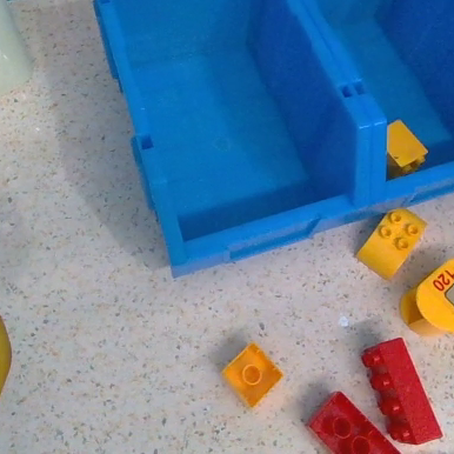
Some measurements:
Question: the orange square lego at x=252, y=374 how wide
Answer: Something like 0.031 m.

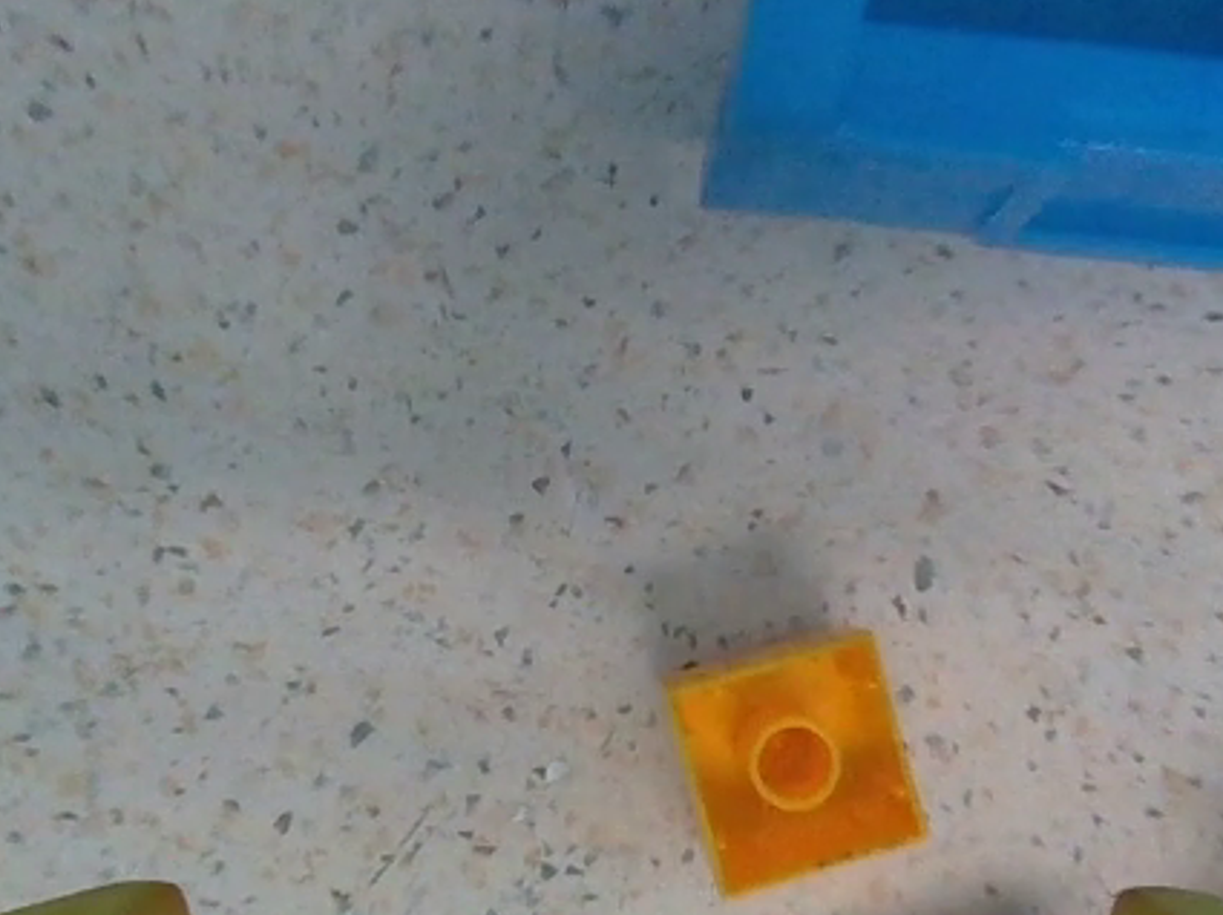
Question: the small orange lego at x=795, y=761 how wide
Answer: Something like 0.030 m.

